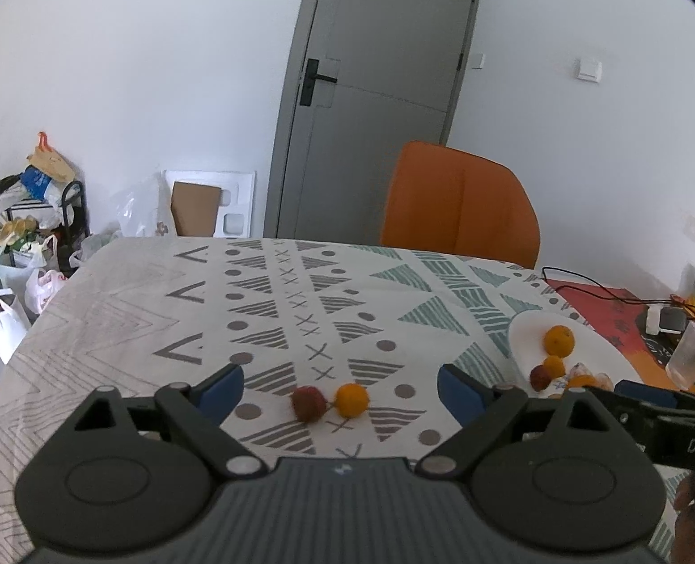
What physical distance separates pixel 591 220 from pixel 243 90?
4.818ft

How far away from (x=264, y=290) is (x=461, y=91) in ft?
5.411

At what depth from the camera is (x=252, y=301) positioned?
31.5cm

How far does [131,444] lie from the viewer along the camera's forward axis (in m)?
0.056

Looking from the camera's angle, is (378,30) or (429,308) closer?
(429,308)

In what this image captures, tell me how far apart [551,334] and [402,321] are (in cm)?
17.7

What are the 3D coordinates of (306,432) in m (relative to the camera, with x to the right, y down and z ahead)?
(-0.027, 0.101, 0.206)

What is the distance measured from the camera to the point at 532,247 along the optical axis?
30.55 inches

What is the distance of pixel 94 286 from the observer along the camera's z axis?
10.97 inches

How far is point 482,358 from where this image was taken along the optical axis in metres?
0.306

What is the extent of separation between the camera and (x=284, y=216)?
1.632 meters

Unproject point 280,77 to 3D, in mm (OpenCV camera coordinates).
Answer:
(-300, -930, 1279)

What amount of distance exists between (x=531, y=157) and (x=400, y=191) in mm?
780

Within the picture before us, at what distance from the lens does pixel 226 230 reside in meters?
1.566

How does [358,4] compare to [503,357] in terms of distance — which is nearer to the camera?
[503,357]

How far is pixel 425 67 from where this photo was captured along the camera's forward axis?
4.546 ft

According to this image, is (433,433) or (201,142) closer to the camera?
(433,433)

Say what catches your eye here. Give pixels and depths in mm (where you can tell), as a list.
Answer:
- dark red fruit [307,403]: 210 mm
- clear cup [688,355]
- orange chair [461,205]: 784 mm
- small orange fruit [352,400]: 220 mm
